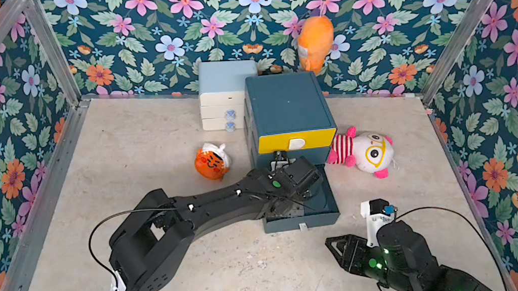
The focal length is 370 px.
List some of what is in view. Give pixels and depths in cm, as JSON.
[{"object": "white pink striped plush toy", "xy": [374, 153], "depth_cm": 99.1}]
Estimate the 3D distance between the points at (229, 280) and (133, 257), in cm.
41.5
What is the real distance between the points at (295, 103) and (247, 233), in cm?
34.7
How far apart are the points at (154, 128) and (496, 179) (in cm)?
96.2
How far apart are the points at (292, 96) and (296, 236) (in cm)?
35.2
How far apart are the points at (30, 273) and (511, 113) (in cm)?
122.6
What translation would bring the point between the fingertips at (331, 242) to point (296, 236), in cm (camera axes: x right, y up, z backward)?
-4.7, -3.0, -14.7
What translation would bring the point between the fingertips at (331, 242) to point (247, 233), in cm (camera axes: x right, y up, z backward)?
-17.1, -2.2, -14.6
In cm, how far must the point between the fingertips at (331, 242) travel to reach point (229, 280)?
25.7
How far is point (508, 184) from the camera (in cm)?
91.8
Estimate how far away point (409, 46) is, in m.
1.122
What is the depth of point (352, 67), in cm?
118.5
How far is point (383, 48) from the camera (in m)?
1.125
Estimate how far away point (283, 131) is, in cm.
84.0
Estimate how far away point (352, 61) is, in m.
1.165
